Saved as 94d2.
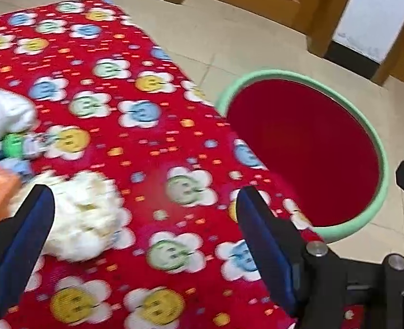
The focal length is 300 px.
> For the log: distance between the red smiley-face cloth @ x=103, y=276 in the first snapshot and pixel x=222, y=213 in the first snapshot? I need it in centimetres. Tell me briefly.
Approximately 10.1 cm.
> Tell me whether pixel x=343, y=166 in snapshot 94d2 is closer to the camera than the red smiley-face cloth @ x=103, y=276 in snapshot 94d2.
no
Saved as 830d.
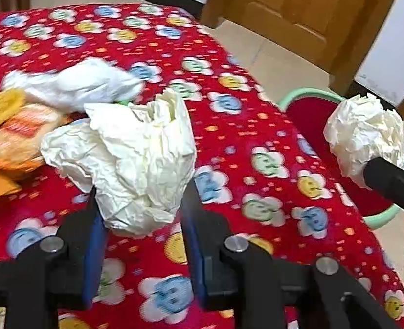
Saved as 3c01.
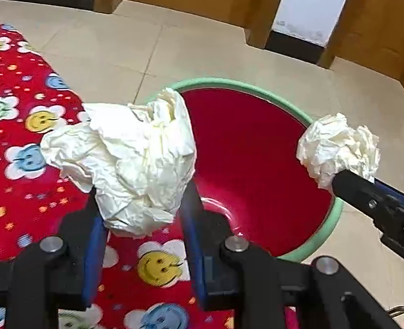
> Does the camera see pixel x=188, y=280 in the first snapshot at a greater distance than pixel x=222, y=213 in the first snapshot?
no
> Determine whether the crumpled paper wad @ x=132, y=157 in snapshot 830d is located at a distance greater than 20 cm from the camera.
no
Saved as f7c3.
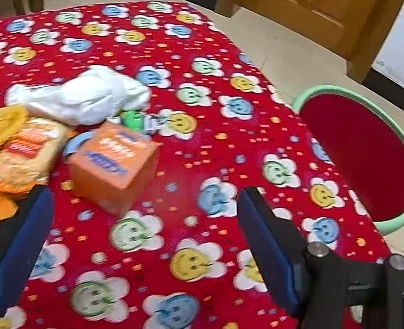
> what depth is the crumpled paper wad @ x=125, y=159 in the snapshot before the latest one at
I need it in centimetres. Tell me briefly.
About 9.5 cm.
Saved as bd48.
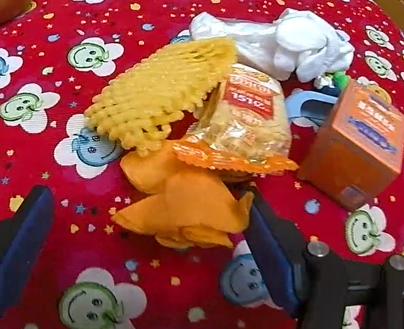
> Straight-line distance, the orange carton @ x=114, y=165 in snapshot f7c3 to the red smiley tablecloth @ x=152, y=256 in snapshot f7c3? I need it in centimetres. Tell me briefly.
Around 7.0 cm, point to point.
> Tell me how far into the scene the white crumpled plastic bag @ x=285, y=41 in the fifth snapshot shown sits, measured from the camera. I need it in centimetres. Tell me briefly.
Looks like 16.6 cm.
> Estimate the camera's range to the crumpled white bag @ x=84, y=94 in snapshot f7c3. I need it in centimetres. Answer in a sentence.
I'd estimate 22.9 cm.
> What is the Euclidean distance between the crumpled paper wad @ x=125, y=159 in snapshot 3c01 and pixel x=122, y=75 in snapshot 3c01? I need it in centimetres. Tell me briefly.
Around 116.6 cm.
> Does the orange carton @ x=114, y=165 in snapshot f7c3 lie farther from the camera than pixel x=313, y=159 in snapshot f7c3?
no
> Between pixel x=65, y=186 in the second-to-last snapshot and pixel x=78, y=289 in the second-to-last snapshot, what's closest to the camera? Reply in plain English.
Pixel x=78, y=289 in the second-to-last snapshot, by the look of it.
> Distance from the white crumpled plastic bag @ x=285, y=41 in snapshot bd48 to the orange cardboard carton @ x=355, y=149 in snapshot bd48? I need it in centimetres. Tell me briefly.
Estimated: 7.9 cm.
